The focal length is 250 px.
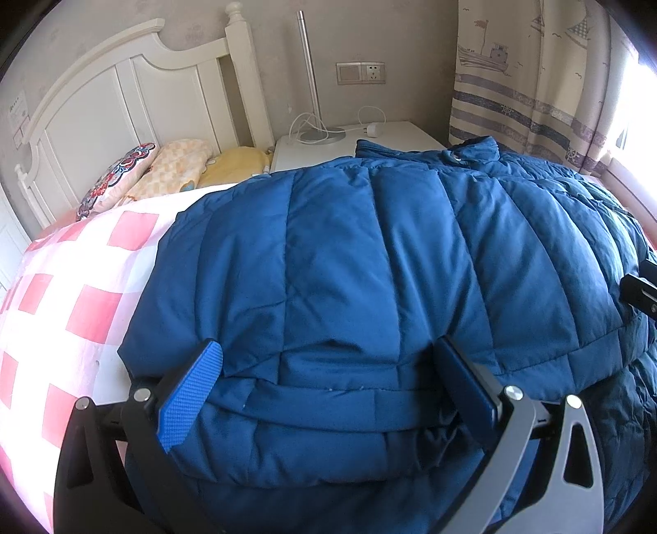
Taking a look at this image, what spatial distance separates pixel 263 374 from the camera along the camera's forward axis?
3.97 inches

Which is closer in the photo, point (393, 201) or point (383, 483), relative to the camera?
point (383, 483)

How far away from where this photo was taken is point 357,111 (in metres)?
0.782

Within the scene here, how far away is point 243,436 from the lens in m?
0.088

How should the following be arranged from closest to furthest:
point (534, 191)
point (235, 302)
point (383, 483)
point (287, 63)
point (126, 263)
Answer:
1. point (383, 483)
2. point (235, 302)
3. point (534, 191)
4. point (126, 263)
5. point (287, 63)

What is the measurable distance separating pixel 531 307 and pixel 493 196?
0.276 ft

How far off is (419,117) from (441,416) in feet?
3.364

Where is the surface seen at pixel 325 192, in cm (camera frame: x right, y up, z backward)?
(-0.1, 5.1, -15.9)

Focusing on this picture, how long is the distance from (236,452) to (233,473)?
0.035 ft

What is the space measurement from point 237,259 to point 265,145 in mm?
821

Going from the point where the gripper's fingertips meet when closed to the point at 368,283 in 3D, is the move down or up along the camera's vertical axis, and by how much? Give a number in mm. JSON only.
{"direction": "up", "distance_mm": 29}

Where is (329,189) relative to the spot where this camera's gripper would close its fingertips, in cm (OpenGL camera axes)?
(0.2, 8.9, -3.1)

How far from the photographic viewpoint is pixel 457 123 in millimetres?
595

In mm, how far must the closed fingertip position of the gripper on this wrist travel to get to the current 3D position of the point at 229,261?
66

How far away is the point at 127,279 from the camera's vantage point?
0.640ft

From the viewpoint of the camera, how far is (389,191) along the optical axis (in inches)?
6.06

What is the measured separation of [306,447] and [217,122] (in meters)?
0.938

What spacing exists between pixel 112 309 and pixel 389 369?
9.43 inches

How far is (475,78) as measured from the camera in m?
0.461

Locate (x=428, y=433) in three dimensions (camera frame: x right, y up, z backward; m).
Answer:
(0.042, -0.067, -0.083)

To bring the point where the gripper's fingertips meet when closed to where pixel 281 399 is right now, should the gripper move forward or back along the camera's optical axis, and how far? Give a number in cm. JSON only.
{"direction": "back", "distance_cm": 3.6}

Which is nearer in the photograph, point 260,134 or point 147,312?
point 147,312

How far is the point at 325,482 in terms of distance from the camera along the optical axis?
0.076 metres

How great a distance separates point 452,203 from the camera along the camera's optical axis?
0.145 meters

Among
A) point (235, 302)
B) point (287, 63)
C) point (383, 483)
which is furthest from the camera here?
point (287, 63)

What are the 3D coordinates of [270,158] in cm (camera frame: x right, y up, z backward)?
(-17.6, 35.2, -72.6)

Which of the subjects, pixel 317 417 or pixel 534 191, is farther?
pixel 534 191
